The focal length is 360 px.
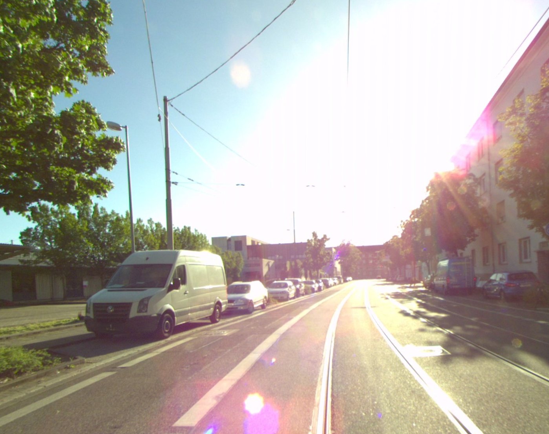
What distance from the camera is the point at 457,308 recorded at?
48.9 feet

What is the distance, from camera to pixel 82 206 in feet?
22.1

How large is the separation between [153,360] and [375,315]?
9.30m

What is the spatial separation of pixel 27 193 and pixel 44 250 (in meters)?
33.0

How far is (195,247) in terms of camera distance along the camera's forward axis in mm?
55982

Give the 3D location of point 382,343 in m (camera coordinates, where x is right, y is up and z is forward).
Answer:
(2.67, -3.10, 8.17)

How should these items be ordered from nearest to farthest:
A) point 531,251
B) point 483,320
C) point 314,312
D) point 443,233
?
point 483,320 < point 314,312 < point 531,251 < point 443,233

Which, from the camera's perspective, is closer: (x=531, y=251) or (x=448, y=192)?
(x=531, y=251)

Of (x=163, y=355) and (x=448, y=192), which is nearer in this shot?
(x=163, y=355)

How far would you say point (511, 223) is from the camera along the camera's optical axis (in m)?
24.0

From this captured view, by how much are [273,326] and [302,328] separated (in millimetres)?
1153

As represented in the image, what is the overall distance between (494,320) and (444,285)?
14.9 metres

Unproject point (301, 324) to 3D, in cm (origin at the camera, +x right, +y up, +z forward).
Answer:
(100, -381, 1229)

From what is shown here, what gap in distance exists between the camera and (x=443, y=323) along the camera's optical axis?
35.1ft

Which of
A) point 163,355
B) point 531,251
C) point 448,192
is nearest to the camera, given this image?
point 163,355

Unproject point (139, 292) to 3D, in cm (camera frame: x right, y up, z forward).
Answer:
(-357, -211, 1008)

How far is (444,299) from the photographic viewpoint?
20.5 meters

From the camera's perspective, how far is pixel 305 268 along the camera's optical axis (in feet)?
161

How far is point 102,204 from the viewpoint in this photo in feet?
27.0

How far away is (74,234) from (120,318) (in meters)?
30.9

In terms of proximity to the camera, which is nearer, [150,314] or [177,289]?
[150,314]

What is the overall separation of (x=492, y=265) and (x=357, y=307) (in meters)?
16.9

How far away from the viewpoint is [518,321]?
10015 mm
